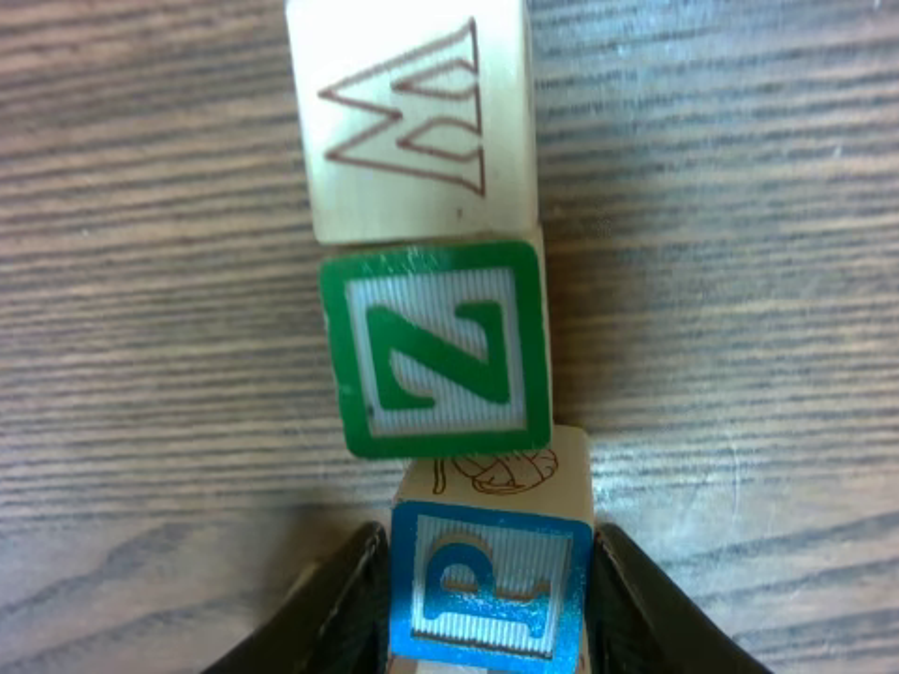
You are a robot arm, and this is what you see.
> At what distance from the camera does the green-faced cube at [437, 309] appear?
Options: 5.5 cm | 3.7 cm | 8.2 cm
8.2 cm
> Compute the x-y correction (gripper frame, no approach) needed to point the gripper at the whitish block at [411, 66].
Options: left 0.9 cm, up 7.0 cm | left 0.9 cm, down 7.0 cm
left 0.9 cm, up 7.0 cm
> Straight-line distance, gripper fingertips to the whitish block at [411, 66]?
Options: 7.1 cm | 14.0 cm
7.1 cm
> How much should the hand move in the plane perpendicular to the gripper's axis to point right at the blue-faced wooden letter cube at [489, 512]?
Right 0.1 cm, up 1.3 cm
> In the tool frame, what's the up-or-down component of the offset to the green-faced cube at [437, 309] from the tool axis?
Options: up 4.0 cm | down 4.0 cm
up 4.0 cm
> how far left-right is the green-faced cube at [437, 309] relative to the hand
Left 0.7 cm
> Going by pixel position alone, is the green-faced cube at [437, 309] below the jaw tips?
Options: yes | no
no
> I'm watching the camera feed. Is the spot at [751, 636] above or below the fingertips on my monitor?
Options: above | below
below
